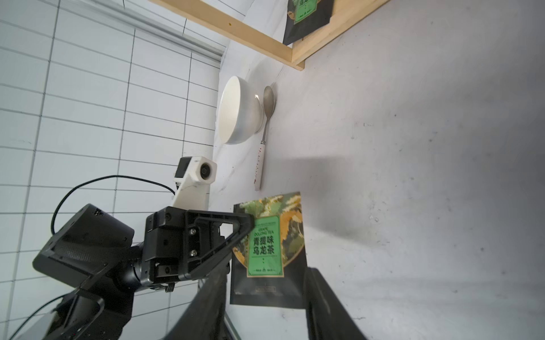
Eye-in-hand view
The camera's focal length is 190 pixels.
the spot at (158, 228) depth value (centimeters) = 17.3
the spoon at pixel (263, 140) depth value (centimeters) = 35.6
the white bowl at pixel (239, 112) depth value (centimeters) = 31.6
